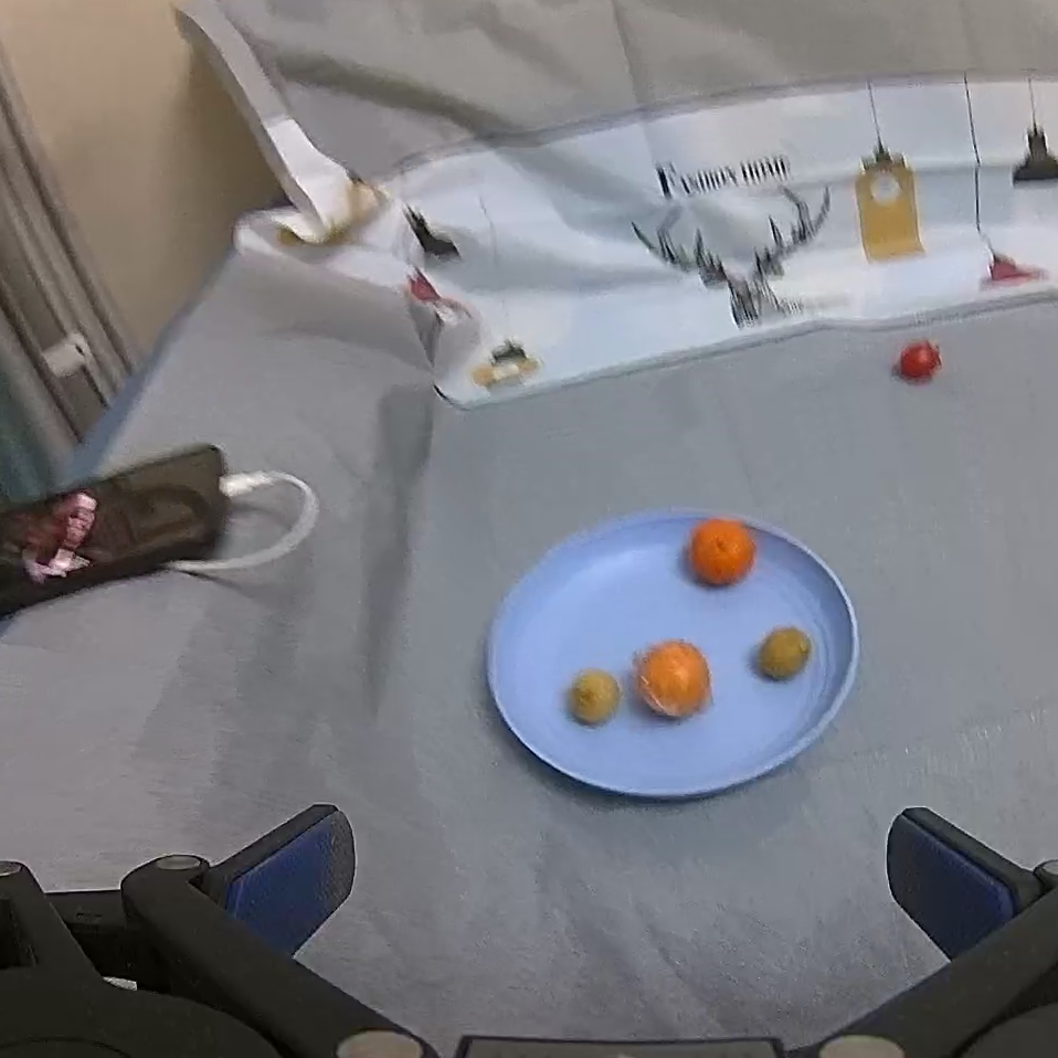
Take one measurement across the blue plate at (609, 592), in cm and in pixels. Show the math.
True size ≈ 19.7 cm
Edges: (488, 654), (857, 654)
Size in pixels = 857 - 488 = 369 px
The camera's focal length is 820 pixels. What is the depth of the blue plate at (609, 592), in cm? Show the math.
Distance from the camera = focal length × true size / size in pixels = 820 × 19.7 / 369 = 43.8 cm
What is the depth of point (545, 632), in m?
0.468
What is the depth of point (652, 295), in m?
0.727
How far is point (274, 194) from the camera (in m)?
0.826
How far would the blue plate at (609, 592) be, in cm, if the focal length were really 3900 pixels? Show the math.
Distance from the camera = focal length × true size / size in pixels = 3900 × 19.7 / 369 = 208.2 cm
